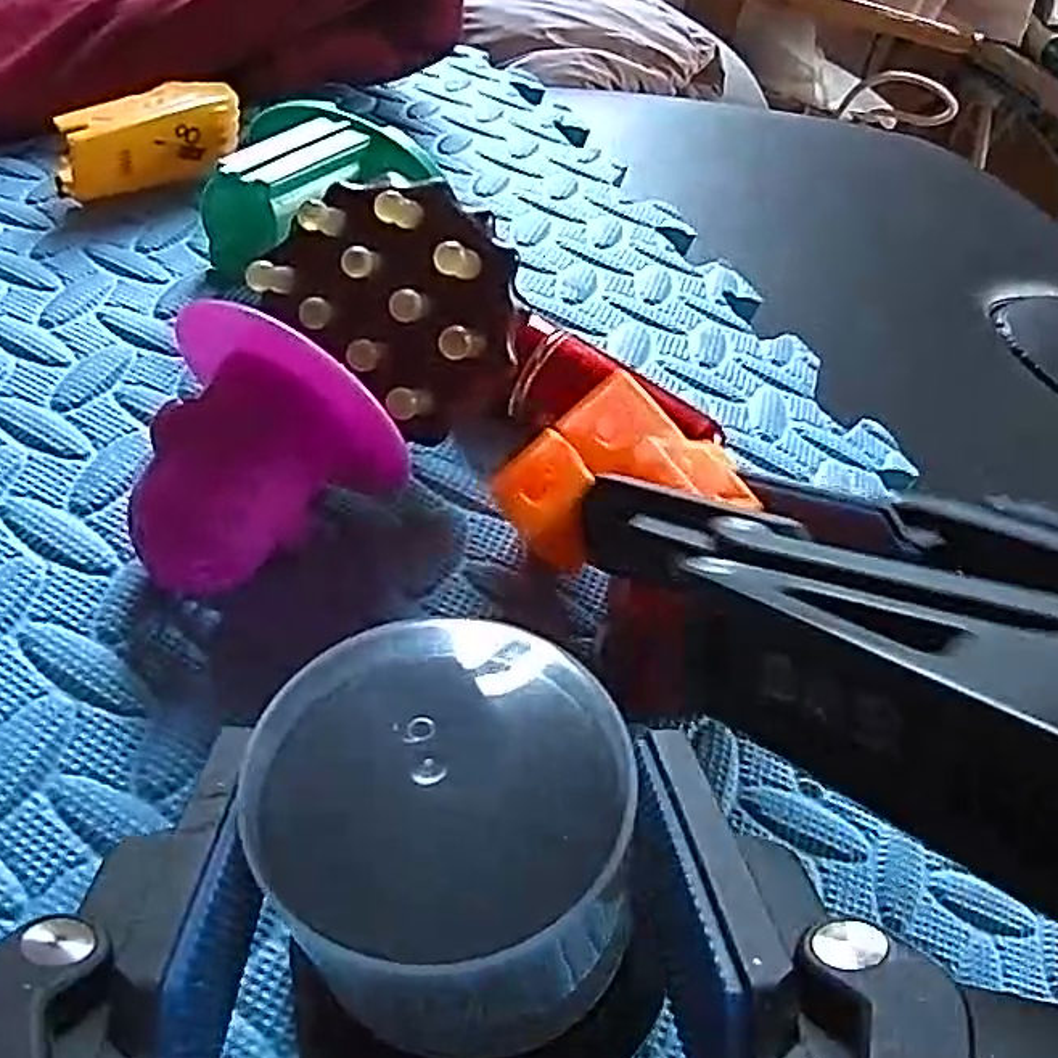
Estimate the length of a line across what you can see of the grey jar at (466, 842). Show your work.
Actual size ≈ 4.3 cm
Endpoints: (239, 833), (633, 850)
Size in pixels = √((633 - 239)² + (850 - 833)²) = 394 px
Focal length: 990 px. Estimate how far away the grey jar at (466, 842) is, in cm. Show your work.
Distance from the camera = focal length · actual size / size in pixels = 990 · 4.3 / 394 = 10.8 cm
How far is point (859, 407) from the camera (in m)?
0.35
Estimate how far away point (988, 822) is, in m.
0.09
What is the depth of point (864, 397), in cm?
35.7
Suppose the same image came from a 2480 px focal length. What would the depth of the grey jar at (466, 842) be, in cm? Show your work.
Distance from the camera = focal length · actual size / size in pixels = 2480 · 4.3 / 394 = 27.1 cm
